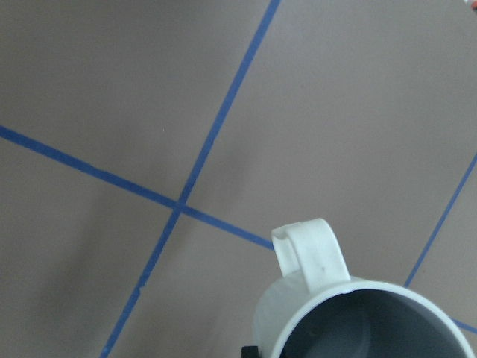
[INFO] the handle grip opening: 3.3 cm.
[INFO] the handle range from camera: 16.6 cm.
